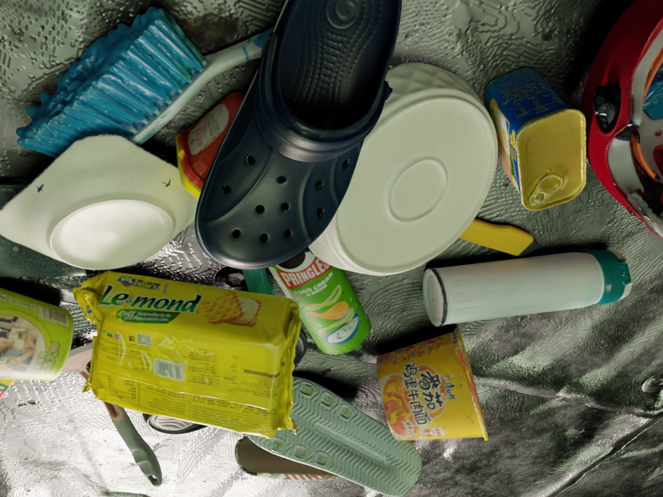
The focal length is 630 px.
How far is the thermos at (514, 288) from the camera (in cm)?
72.3
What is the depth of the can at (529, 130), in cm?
57.0
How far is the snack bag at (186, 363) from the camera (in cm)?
66.9
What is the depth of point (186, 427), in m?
0.75
